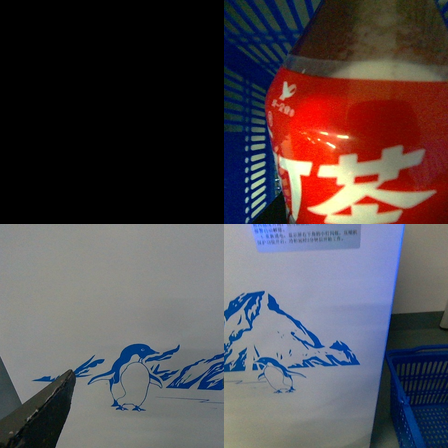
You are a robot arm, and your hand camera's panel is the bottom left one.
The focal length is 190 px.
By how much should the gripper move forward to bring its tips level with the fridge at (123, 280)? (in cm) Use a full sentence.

The fingertips would draw even with the fridge at (123, 280) after a forward move of 12.3 cm.

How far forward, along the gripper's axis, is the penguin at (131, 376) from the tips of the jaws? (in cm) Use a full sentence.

The approach depth from the fingertips to the penguin at (131, 376) is about 12.2 cm.

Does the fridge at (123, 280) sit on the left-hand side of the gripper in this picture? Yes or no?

Yes

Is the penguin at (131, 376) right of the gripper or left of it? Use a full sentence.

Relative to my fingers, the penguin at (131, 376) is on my left.

